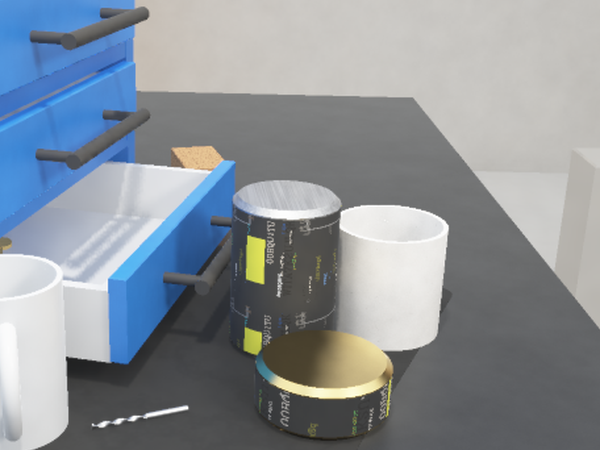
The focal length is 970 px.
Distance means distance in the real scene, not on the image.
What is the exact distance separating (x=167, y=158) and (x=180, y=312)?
1.371 ft

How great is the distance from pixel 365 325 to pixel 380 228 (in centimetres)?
8.8

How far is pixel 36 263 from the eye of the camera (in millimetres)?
570

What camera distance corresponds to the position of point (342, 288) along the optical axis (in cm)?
69.1

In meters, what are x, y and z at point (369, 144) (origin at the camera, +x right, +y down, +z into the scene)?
(0.086, -0.101, 1.216)

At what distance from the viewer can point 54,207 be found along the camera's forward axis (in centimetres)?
87.9

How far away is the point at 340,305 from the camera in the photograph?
697 mm

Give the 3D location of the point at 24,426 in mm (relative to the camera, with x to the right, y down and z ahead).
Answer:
(-156, 114, 542)

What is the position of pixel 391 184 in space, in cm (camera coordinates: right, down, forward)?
(9.9, -4.4, 106.0)

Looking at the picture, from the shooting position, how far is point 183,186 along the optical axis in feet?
2.782

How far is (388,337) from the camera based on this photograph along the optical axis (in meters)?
0.685

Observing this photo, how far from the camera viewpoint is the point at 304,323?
0.653 m

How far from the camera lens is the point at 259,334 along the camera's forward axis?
656mm

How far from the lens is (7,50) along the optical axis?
597 mm

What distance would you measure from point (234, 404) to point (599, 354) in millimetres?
271
